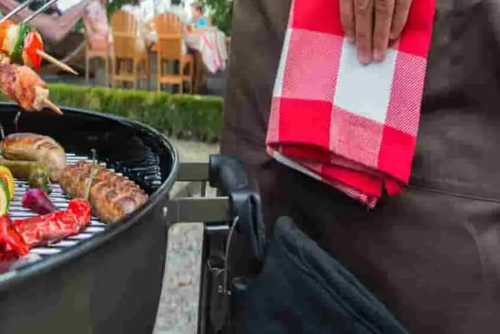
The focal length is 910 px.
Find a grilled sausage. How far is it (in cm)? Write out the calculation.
Location: (102, 190)
Endpoints: (63, 173), (139, 207)
Size in pixels = √((139 - 63)² + (207 - 173)²) = 83 px
Actual size ≈ 9.9 cm
Distance from the camera = focal length × actual size / size in pixels = 910 × 9.9 / 83 = 108.5 cm
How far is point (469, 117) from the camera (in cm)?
104.1
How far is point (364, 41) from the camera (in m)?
1.001
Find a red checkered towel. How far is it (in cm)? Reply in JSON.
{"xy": [345, 91], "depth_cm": 104.1}
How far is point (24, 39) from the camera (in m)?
1.209
